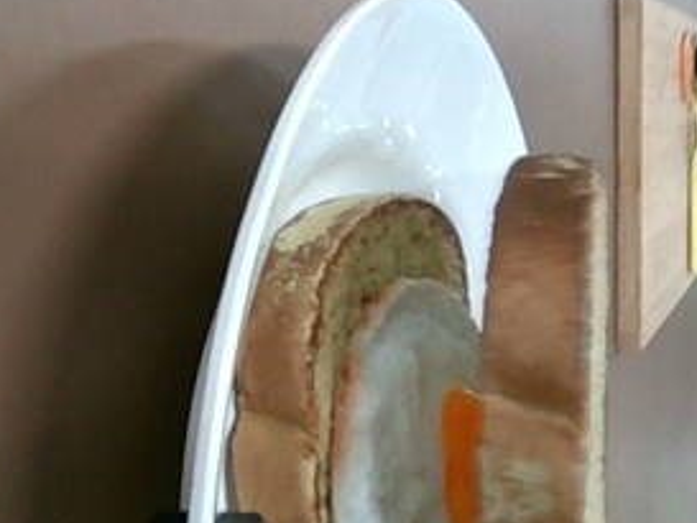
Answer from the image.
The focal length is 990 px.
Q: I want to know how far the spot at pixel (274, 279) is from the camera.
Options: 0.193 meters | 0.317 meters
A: 0.193 meters
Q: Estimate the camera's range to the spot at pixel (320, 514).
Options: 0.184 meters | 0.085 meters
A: 0.184 meters
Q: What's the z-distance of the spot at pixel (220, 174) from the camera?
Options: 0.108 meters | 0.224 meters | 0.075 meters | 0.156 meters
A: 0.224 meters
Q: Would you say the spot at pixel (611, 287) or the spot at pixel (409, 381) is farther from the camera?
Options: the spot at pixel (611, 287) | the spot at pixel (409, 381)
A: the spot at pixel (611, 287)
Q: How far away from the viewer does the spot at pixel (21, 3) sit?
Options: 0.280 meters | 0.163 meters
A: 0.163 meters
